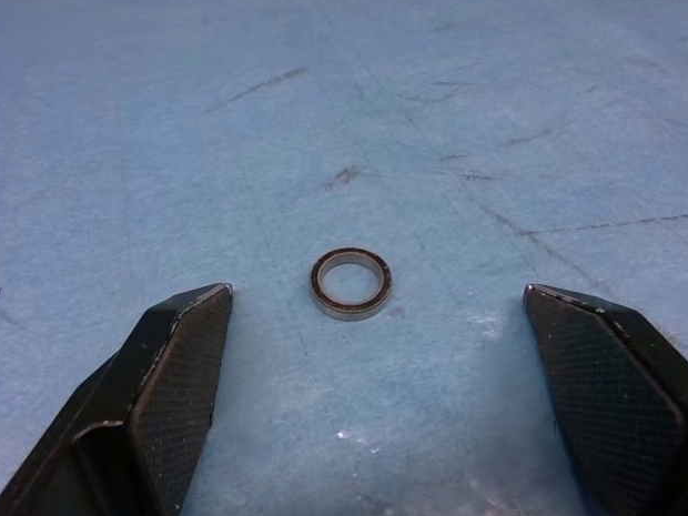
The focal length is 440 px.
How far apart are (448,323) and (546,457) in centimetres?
3.5

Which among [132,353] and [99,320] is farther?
[99,320]

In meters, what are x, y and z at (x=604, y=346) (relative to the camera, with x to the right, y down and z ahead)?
(0.044, 0.015, 0.073)

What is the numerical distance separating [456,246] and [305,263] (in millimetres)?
42

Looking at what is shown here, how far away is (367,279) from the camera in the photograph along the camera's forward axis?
115 millimetres

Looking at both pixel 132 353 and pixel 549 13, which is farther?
pixel 549 13

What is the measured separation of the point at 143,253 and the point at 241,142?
2.13 inches

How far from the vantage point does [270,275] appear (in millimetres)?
116

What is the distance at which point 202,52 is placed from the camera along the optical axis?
195 mm

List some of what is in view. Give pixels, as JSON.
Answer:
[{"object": "ring", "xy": [352, 283]}]

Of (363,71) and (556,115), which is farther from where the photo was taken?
(363,71)

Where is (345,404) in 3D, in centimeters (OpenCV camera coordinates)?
(0.0, 3.2, 9.5)

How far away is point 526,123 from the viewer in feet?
0.526

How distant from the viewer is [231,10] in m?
0.224

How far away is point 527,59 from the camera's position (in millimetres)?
193

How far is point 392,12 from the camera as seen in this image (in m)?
0.222

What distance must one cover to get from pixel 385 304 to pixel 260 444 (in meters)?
0.044

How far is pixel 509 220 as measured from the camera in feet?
0.421
